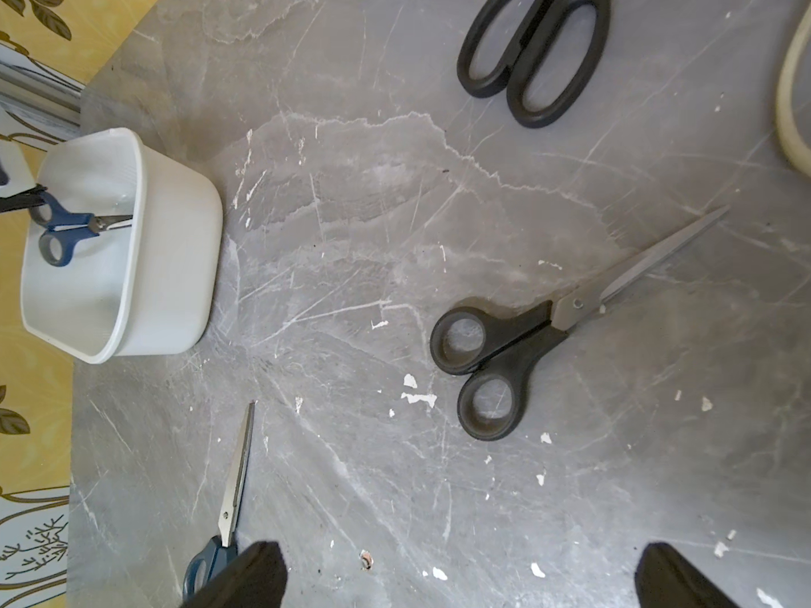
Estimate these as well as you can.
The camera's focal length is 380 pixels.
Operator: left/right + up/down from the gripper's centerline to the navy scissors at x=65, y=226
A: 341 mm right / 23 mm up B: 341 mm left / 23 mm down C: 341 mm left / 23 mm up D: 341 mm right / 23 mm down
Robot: C: 341 mm left / 23 mm up
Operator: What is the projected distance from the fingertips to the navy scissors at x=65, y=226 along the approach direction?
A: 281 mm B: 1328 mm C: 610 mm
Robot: A: 281 mm
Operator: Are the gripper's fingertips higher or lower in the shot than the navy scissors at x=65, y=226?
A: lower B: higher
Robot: A: lower
